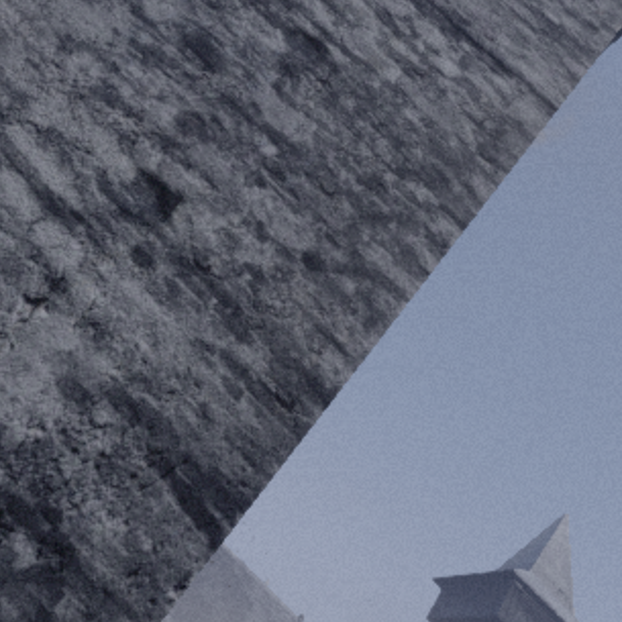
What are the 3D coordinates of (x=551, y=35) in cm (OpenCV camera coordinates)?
(146, -172, 414)

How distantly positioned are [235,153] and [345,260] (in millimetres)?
636

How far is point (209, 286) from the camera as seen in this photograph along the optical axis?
236 centimetres

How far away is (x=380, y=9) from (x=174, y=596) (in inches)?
121

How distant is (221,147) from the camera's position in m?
2.66

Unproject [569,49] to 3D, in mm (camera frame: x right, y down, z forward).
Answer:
(1566, -1630, 4151)

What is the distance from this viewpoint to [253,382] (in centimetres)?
229

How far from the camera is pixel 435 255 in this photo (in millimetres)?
2914

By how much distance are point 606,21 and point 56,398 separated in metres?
4.34

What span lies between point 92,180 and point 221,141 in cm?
60

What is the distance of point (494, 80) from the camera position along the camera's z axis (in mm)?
3680

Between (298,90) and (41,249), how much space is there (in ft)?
4.84

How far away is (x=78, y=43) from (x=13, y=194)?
2.70 ft

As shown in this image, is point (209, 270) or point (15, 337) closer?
point (15, 337)

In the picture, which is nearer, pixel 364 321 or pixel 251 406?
pixel 251 406

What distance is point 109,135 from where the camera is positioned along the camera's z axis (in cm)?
244

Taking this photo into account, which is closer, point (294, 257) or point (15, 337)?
point (15, 337)

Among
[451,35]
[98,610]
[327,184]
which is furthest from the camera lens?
[451,35]

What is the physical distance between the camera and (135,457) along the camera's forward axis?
2004 mm

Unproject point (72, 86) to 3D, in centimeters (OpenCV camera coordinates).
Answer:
(-96, -91, 246)

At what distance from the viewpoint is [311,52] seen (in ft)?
10.3

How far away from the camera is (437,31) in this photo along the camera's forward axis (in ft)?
12.0

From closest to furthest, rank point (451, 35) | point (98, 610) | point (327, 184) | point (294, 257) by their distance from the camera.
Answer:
point (98, 610), point (294, 257), point (327, 184), point (451, 35)
